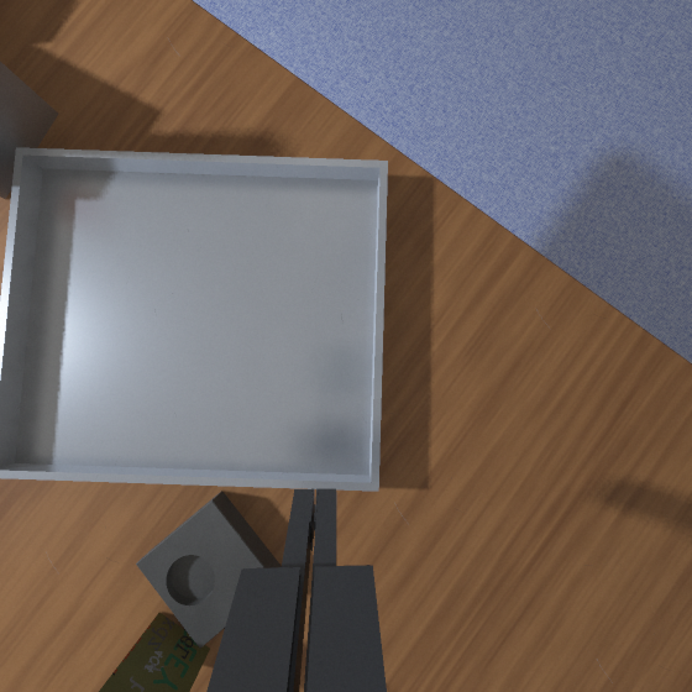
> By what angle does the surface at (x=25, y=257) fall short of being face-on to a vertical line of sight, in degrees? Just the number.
90
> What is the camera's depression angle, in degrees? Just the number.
86
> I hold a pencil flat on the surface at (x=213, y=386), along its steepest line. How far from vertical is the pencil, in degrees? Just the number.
90
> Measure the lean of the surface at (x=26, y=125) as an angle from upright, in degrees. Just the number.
0
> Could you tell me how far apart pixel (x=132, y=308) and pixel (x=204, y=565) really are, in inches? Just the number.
6.9
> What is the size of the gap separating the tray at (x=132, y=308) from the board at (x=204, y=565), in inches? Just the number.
0.4
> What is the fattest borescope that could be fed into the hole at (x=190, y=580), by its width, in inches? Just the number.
1.2
